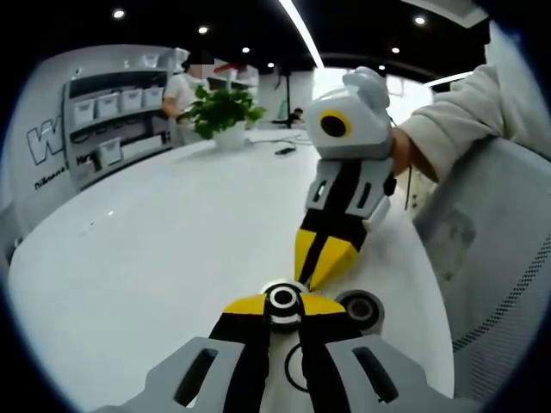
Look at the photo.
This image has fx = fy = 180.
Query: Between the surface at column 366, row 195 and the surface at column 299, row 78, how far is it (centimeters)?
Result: 569.3 cm
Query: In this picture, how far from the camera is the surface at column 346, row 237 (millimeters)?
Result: 136 mm
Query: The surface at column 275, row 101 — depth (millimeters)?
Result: 4560 mm
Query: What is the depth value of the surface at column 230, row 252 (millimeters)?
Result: 194 mm
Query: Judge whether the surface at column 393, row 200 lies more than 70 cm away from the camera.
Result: no
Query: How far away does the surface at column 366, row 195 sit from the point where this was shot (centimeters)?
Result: 14.4 cm
